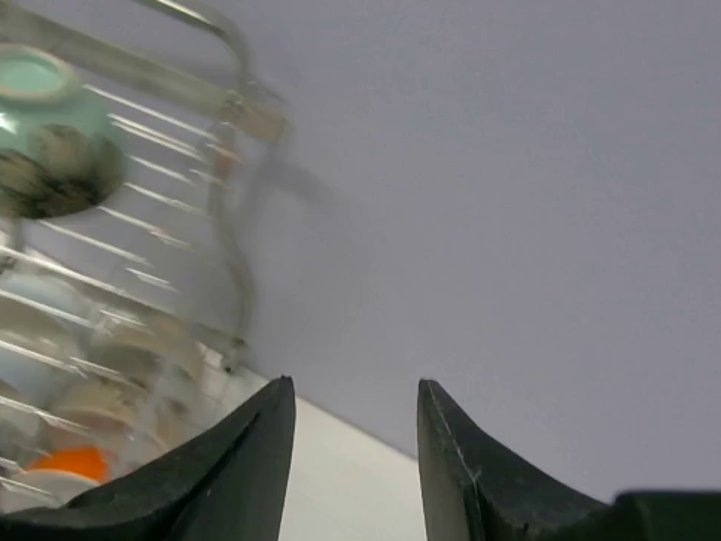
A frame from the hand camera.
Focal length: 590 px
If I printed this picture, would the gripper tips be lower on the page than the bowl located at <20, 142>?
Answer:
Yes
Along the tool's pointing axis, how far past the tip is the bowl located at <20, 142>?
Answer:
About 208 millimeters
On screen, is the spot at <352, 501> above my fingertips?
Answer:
No
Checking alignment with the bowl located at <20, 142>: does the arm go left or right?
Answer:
Left
